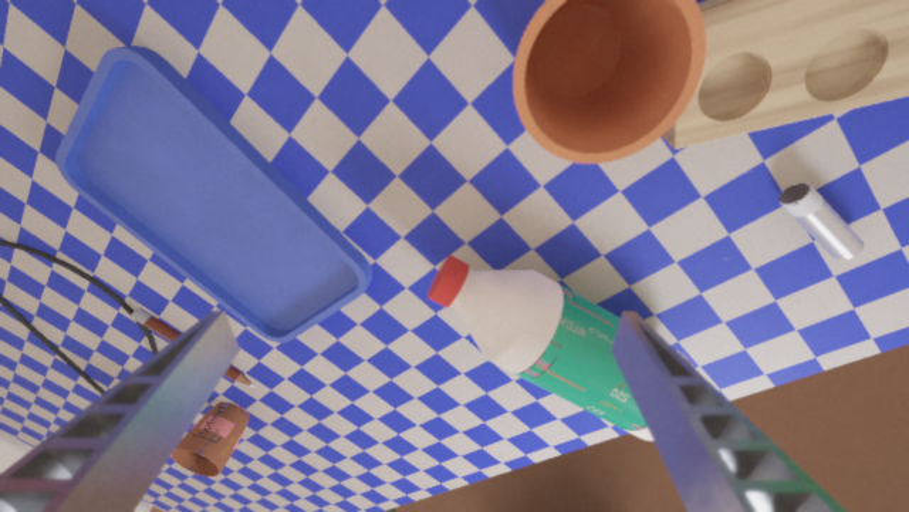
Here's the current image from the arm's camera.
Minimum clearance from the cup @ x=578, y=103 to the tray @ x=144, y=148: 15.6cm
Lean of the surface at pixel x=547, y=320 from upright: 40 degrees
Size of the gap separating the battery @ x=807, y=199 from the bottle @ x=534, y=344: 9.5cm
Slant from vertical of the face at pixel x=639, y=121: 1 degree
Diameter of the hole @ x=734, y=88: 2.7cm
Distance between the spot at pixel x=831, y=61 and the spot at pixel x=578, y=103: 9.8cm
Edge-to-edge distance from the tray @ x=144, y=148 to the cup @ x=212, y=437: 14.8cm
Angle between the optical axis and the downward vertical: 35 degrees
